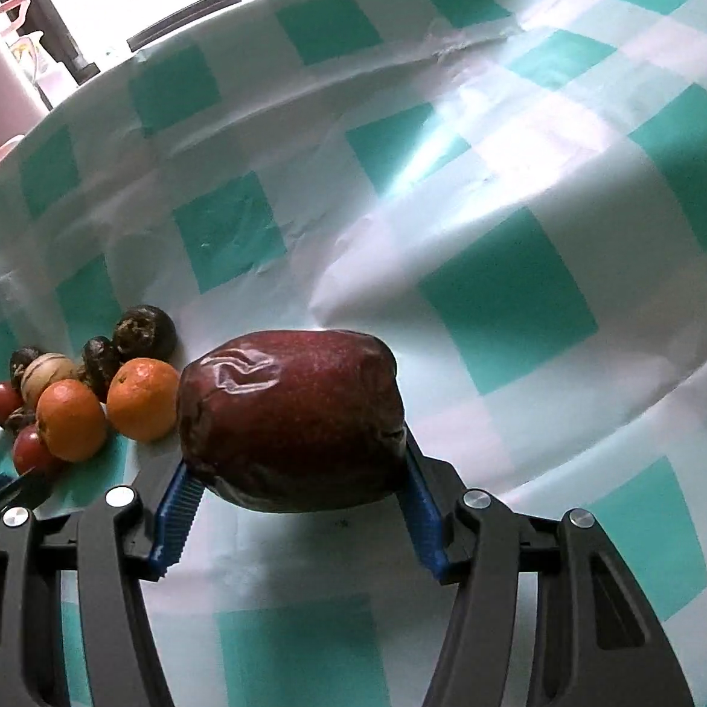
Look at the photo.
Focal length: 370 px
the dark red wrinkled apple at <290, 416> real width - 6 cm
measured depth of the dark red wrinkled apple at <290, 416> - 8 cm
